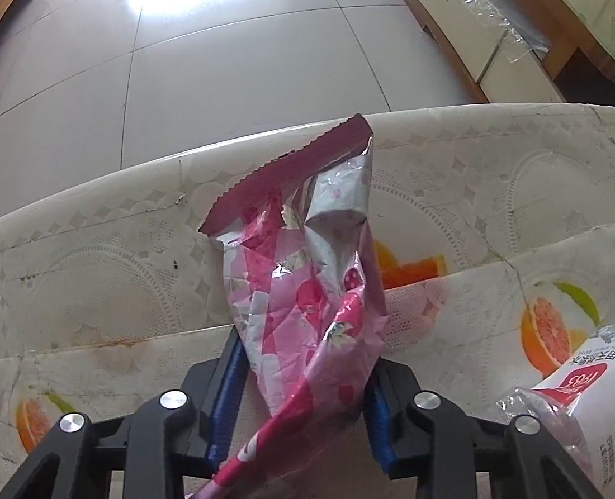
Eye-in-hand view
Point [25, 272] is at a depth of 13.3 cm.
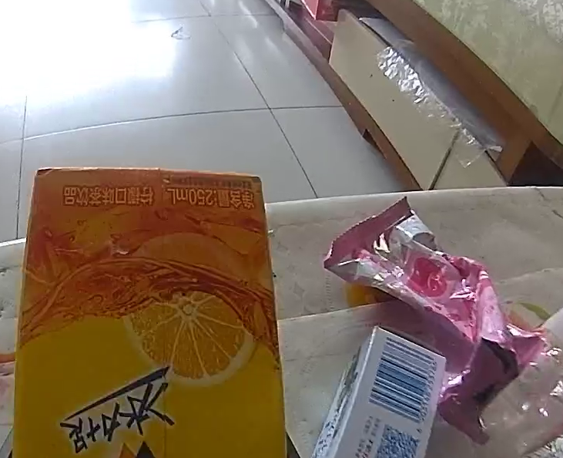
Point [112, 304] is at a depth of 9.0 cm.
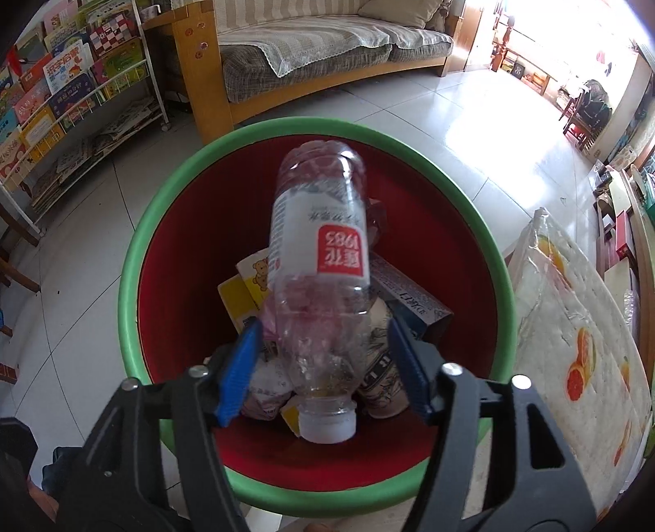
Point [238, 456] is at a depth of 10.4 cm.
